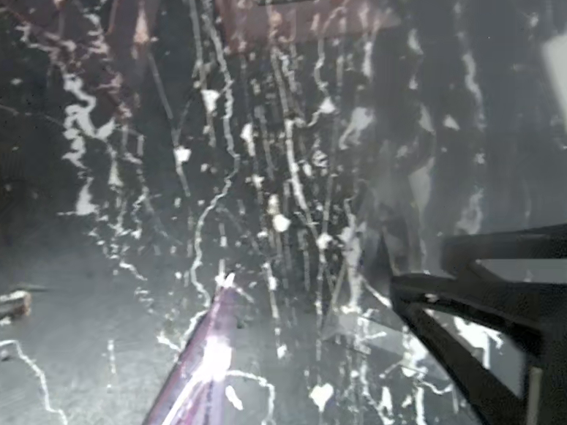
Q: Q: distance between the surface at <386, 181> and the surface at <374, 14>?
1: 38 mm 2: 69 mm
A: 2
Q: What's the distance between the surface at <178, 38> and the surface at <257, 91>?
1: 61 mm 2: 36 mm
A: 2
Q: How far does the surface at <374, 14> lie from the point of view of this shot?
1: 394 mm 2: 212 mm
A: 2
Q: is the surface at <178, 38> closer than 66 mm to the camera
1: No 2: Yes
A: 1
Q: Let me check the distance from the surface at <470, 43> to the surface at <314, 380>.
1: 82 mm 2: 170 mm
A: 2
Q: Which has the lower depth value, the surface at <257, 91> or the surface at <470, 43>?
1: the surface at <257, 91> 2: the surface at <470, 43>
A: 1
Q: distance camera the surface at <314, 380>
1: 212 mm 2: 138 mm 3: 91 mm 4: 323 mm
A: 1
